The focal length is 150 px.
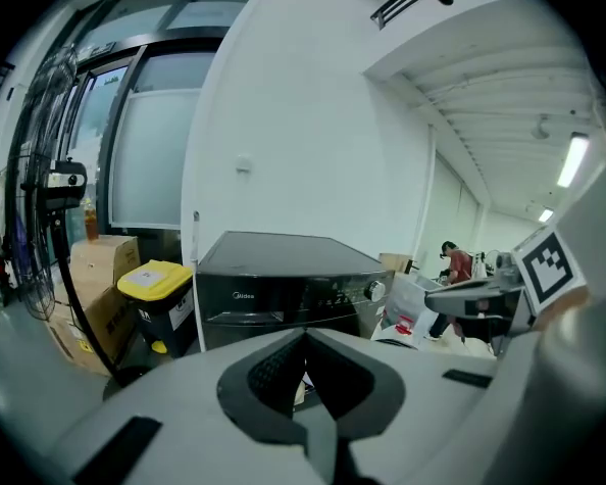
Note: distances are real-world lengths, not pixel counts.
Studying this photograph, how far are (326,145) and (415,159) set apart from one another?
3.775 feet

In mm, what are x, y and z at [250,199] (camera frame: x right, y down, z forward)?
(-338, -280, 954)

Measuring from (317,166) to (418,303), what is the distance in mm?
1495

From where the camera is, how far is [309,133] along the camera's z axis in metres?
0.97

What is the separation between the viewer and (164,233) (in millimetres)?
1146

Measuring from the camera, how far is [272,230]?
1.05 metres

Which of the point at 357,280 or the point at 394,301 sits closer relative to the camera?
the point at 357,280

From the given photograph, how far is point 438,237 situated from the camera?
2.10 meters

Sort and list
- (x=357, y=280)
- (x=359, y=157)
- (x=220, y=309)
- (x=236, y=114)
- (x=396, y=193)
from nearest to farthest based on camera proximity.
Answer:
1. (x=220, y=309)
2. (x=357, y=280)
3. (x=236, y=114)
4. (x=359, y=157)
5. (x=396, y=193)

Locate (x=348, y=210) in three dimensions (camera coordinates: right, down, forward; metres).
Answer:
(0.368, -0.260, 1.221)

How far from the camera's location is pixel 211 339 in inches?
12.42

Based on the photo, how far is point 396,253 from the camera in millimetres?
1591

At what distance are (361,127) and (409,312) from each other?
1.75 m

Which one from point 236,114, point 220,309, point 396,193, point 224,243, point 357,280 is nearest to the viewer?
point 220,309

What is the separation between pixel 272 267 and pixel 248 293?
8.9 cm

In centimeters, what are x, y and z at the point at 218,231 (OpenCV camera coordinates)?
(-54.3, -7.8, 92.5)

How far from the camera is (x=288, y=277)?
1.105 feet

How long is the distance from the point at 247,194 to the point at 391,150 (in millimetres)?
1345

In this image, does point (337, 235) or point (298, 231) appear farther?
point (337, 235)

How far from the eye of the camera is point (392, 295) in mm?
1509

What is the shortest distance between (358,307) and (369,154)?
4.137 feet

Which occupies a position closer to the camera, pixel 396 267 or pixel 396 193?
pixel 396 193

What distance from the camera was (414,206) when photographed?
153.6 centimetres
